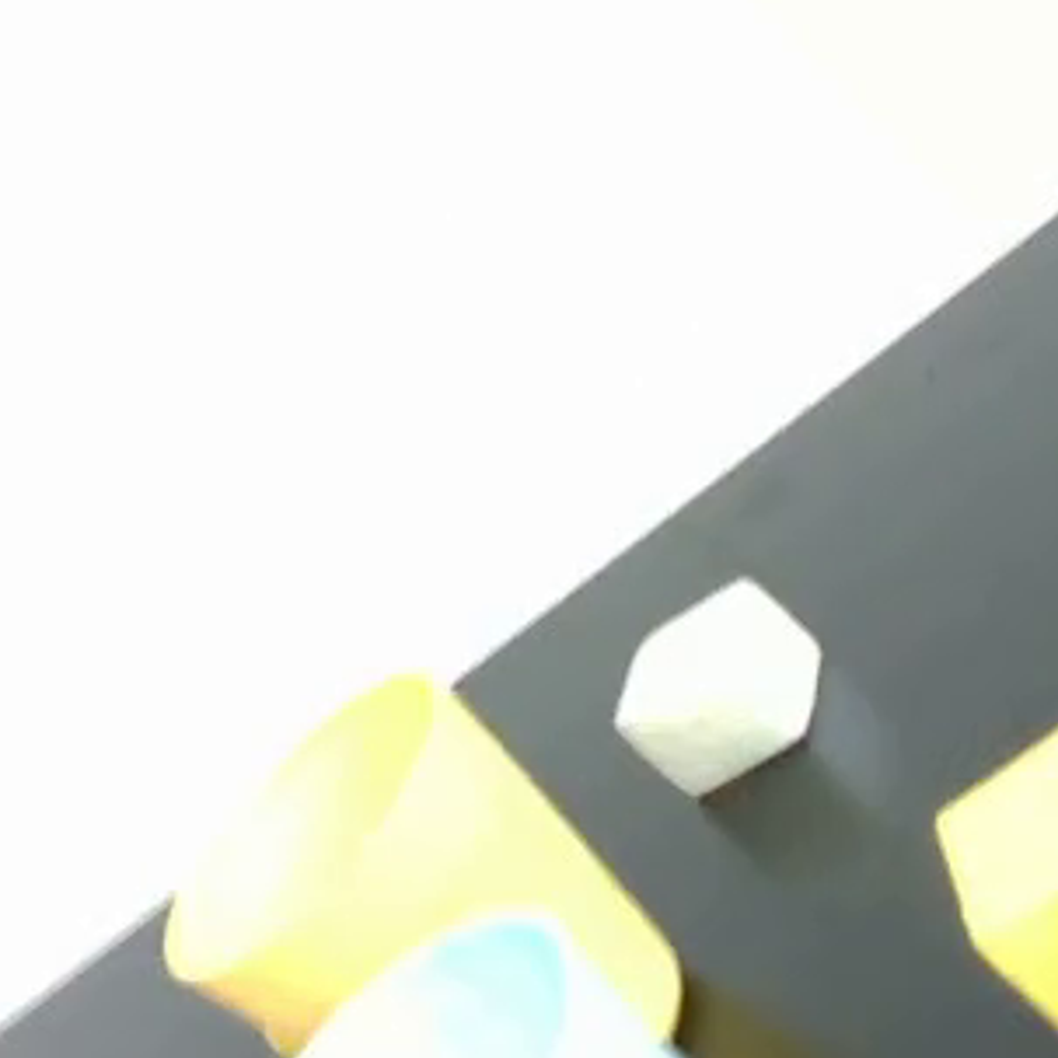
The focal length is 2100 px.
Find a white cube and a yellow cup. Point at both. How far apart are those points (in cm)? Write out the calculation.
White cube: at (721, 686), depth ≈ 41.6 cm
Yellow cup: at (403, 825), depth ≈ 34.3 cm
Offset across the image ≈ 6.4 cm
Depth offset = 41.6 − 34.3 = 7.3 cm
Total distance = √(offset across the image² + depth offset²) = √(6.4² + 7.3²) = 9.7 cm
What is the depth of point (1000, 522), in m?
0.41
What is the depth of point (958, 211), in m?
0.52
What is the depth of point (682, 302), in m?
0.55
